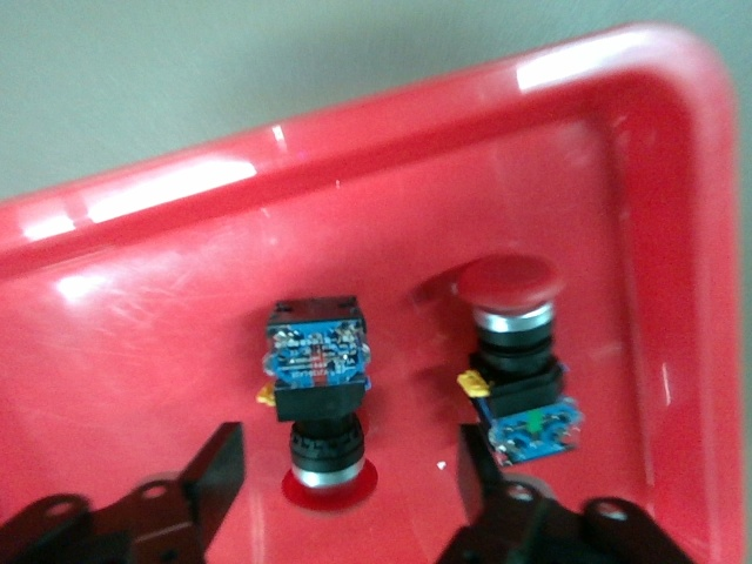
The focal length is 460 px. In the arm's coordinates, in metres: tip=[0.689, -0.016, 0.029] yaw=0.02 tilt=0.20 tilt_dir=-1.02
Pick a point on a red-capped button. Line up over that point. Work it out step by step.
Red-capped button: pixel (499, 282)
Going straight down, the gripper lands at: (350, 453)
Offset right in the image ~ 0.055 m
Offset up in the image ~ 0.061 m
Image right, in the arm's axes = (cos(yaw), sin(yaw)) = (cos(0.02), sin(0.02)) = (1.000, 0.020)
Image up, in the arm's axes = (-sin(yaw), cos(yaw)) = (-0.020, 1.000)
Move = offset right * image right + offset up * image up = 0.055 * (1.000, 0.020) + 0.061 * (-0.020, 1.000) = (0.054, 0.062) m
Goal = tip + move = (0.689, -0.016) + (0.054, 0.062) = (0.743, 0.046) m
Length of the move = sqrt(0.054**2 + 0.062**2) = 0.082 m
Lined up before the move (within 0.02 m)? 0.082 >= 0.02, so no
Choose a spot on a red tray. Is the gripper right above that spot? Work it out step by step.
Red tray: pixel (581, 153)
Going straight down, the gripper lands at: (350, 453)
Offset right in the image ~ 0.093 m
Offset up in the image ~ 0.106 m
Image right, in the arm's axes = (cos(yaw), sin(yaw)) = (cos(0.02), sin(0.02)) = (1.000, 0.020)
Image up, in the arm's axes = (-sin(yaw), cos(yaw)) = (-0.020, 1.000)
Move = offset right * image right + offset up * image up = 0.093 * (1.000, 0.020) + 0.106 * (-0.020, 1.000) = (0.091, 0.108) m
Goal = tip + move = (0.689, -0.016) + (0.091, 0.108) = (0.780, 0.092) m
Length of the move = sqrt(0.091**2 + 0.108**2) = 0.141 m
Lined up (within 0.02 m)? 0.141 >= 0.02, so no
